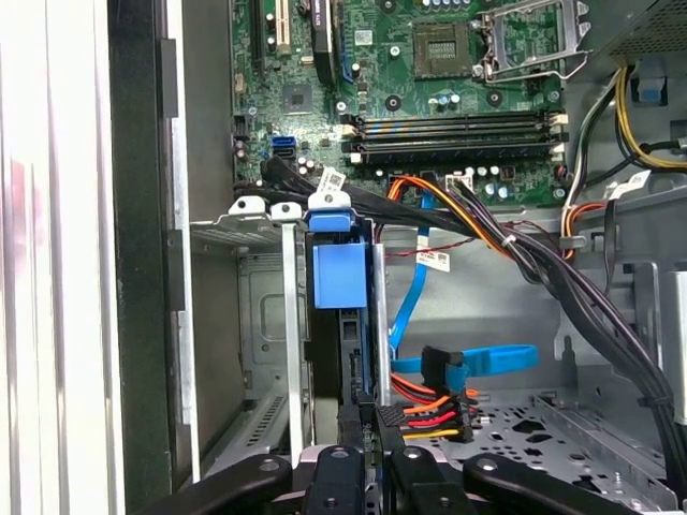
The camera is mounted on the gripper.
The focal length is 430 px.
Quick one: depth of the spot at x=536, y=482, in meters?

0.098 meters

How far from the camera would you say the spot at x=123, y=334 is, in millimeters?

161 millimeters

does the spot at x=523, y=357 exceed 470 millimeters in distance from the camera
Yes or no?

no

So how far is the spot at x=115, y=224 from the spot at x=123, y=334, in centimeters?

4.2 centimeters

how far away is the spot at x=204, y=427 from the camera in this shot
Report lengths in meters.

0.220 meters

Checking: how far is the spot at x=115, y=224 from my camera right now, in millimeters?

161 millimeters

